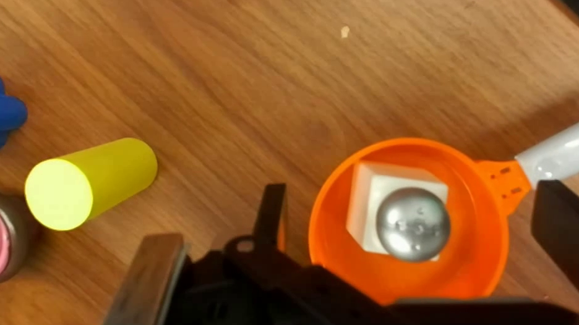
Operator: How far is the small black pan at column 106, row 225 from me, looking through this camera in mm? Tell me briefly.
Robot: I can't spot any small black pan.
Operator: what depth is the surface at column 339, row 248 at
(in mm) Tell me briefly.
Robot: 219 mm or so.
Operator: What's the depth of the surface at column 248, row 99 in this frame in mm? Tell me briefly.
Robot: It's roughly 236 mm from the lens.
